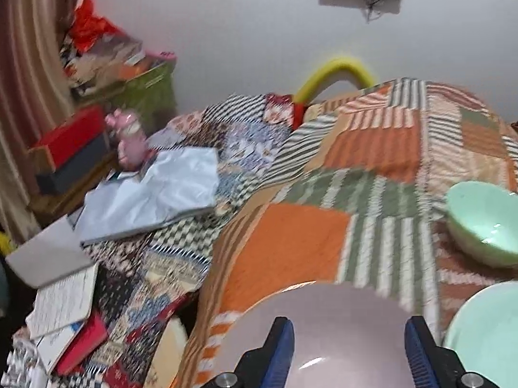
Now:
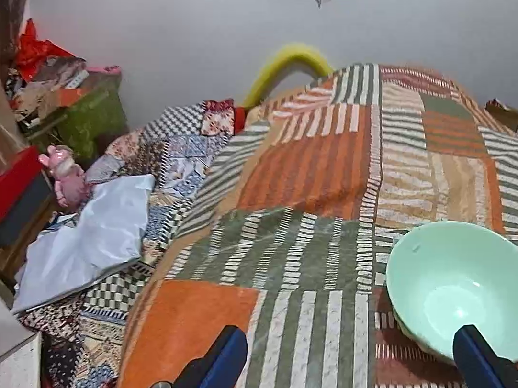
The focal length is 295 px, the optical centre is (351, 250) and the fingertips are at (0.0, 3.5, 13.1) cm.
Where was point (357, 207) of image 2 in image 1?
[414, 176]
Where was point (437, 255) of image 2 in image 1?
[475, 203]
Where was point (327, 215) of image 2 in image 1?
[394, 179]
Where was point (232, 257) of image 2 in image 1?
[326, 195]
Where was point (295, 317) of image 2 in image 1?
[380, 230]
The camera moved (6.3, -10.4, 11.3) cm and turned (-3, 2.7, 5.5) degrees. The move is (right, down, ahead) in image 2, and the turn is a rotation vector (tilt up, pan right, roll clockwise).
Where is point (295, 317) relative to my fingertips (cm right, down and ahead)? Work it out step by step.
Match in image 1: (380, 230)
Lens distortion: small
With the camera's turn undone = (380, 230) rotated by (3, -2.7, -5.5) degrees = (363, 212)
Parallax in y = 212 − 317 = -105 px
Pixels from centre = 212 − 250 = -38 px
Depth = (focal length × move down − pixels from centre × move ahead) ÷ parallax = (295 × (-10.4) − (-38) × 11.3) ÷ (-105) = (-3068 − (-429.4)) ÷ (-105) = -2638.6 ÷ (-105) = 25.1 cm
Right of the camera ≈ -4.9 cm
Down from the camera ≈ 5.9 cm
From the fingertips = (right, down, depth) − fingertips = (-4.9, 5.9, 25.1) − (0.0, 3.5, 13.1) = (-4.9, 2.4, 12.0) cm
Is that point where the fingertips would close? no
